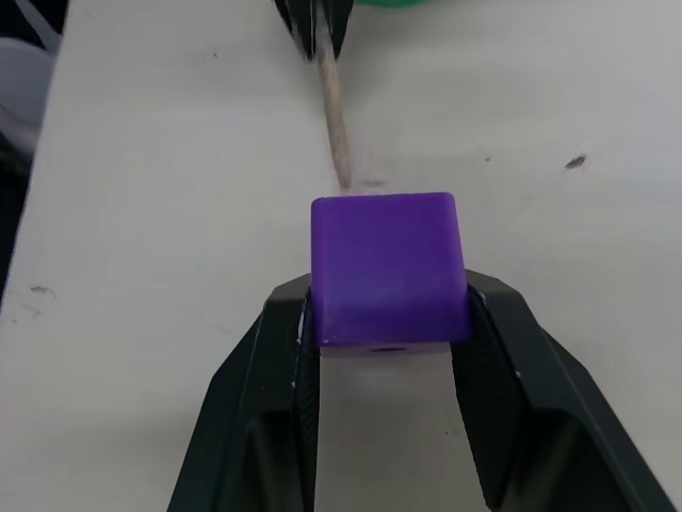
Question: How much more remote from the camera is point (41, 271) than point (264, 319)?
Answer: Roughly 0.041 m

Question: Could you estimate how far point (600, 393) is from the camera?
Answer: Roughly 0.060 m

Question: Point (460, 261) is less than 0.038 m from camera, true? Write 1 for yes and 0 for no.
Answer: 0

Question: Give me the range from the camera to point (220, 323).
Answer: Roughly 0.108 m

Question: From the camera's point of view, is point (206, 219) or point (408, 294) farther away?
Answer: Point (206, 219)

